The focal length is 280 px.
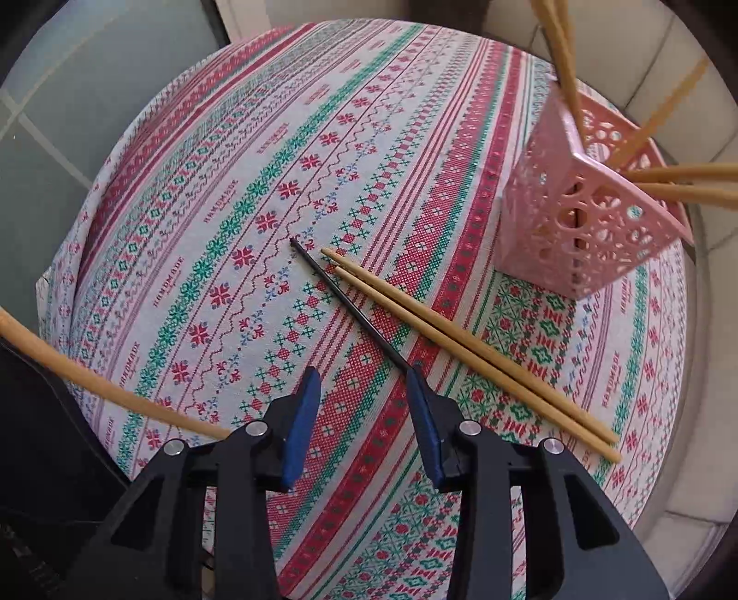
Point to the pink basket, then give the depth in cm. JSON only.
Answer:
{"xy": [576, 222], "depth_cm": 10.8}

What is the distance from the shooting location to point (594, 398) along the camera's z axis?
13.7 cm

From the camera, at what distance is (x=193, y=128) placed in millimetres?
231

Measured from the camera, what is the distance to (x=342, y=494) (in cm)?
13.5

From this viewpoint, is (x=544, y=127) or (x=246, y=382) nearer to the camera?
(x=544, y=127)

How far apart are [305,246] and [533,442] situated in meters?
0.189

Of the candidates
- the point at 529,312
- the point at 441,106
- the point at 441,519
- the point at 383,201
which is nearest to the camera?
the point at 441,519

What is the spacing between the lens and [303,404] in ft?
0.300

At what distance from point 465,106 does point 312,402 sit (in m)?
0.279

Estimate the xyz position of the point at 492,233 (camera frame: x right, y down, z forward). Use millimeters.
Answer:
(86, -48, 172)

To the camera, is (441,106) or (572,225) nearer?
(572,225)

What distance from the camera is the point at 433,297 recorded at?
163 millimetres

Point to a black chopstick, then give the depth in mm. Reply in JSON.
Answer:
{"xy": [346, 305], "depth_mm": 164}

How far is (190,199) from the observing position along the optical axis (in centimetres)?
19.8

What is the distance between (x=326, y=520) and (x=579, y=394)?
17.5cm

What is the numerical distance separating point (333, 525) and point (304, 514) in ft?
0.060

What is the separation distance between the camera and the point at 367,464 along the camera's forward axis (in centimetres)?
13.9

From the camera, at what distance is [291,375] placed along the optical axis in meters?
0.155

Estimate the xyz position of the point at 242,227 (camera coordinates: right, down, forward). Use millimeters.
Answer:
(-87, -56, 185)
